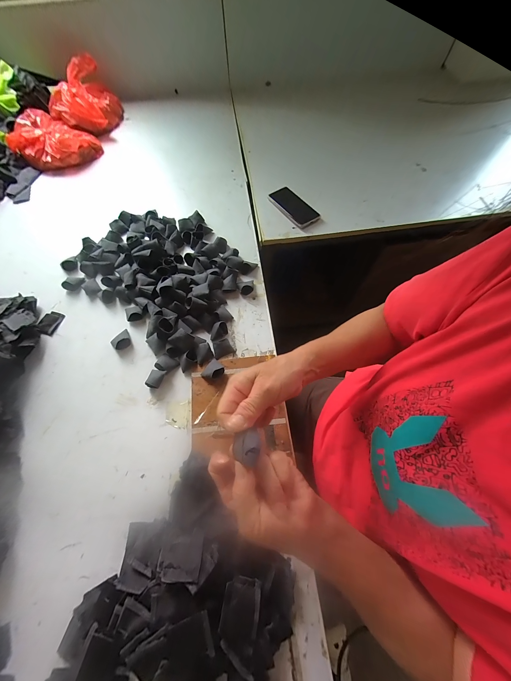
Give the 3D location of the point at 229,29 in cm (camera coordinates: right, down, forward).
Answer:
(-9.0, -105.4, 79.4)

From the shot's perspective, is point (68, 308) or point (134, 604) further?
point (68, 308)

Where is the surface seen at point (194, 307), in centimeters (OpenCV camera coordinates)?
(-13.7, -7.3, 52.2)

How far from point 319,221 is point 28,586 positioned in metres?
0.926

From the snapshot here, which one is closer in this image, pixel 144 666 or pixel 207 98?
pixel 144 666

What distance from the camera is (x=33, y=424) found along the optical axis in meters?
0.456

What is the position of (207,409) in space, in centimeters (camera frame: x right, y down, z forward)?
(-9.1, 13.3, 45.1)

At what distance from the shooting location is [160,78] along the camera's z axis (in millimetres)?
999

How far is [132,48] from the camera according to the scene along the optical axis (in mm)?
927

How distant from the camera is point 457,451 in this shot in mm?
202

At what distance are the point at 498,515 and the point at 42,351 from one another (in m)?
0.746

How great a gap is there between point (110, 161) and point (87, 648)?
113.5 cm

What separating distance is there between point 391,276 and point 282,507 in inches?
36.90

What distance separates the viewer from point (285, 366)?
0.255 meters

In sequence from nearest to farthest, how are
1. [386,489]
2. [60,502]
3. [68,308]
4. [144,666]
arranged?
[386,489]
[144,666]
[60,502]
[68,308]

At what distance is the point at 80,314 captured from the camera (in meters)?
0.559

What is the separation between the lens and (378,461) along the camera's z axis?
27.6 centimetres

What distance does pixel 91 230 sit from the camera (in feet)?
2.161

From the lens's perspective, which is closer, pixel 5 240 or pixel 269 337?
pixel 269 337

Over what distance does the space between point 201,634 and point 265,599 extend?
0.289 feet

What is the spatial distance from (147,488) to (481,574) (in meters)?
0.440

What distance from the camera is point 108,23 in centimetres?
87.8

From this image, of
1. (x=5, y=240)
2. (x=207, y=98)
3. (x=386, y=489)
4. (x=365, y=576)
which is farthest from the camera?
(x=207, y=98)
